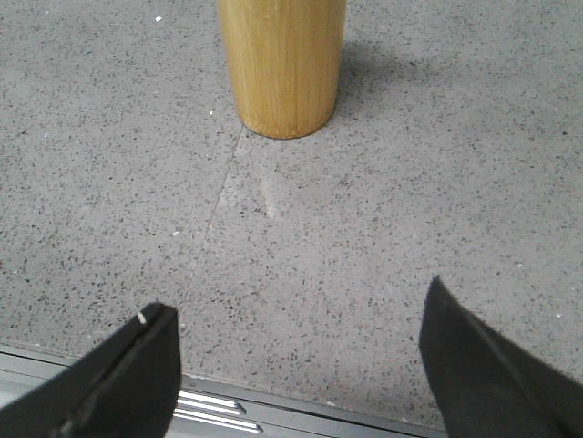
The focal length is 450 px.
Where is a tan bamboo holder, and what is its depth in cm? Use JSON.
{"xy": [282, 43], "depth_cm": 26.5}
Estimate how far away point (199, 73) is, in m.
0.38
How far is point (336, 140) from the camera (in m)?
0.34
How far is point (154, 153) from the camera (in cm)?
33.4
